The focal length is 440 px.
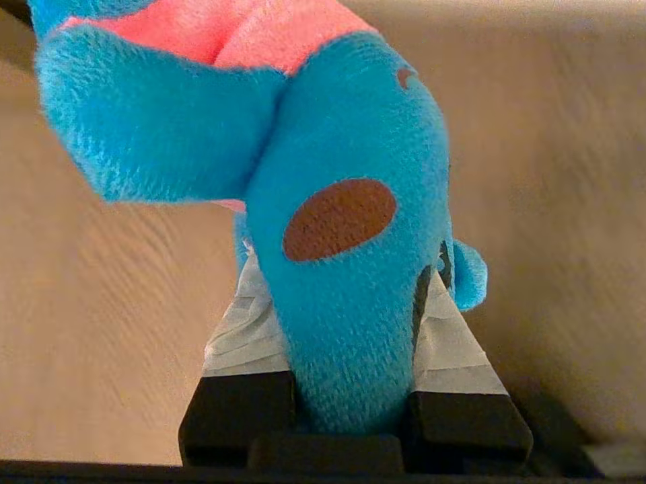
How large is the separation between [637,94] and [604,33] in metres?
0.101

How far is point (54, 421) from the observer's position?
0.607 meters

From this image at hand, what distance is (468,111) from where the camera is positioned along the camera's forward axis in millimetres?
631

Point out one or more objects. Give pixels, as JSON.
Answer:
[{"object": "blue toy", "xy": [346, 282]}]

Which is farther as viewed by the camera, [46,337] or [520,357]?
[520,357]

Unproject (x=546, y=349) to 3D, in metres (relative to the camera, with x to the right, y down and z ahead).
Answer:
(0.340, 0.166, 0.687)

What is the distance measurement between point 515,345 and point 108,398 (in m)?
0.614

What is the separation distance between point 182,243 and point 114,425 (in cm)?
29.4

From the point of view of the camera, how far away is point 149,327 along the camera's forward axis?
1.989 feet

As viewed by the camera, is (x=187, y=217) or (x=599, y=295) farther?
(x=599, y=295)

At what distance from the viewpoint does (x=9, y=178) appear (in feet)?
1.839

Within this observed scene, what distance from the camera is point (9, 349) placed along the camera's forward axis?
23.12 inches

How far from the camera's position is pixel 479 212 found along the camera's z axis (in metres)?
0.649

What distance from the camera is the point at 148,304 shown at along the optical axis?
602 millimetres

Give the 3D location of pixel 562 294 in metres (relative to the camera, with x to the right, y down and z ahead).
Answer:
(0.360, 0.079, 0.681)

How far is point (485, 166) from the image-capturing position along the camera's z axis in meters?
0.643

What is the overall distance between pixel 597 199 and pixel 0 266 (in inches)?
34.07
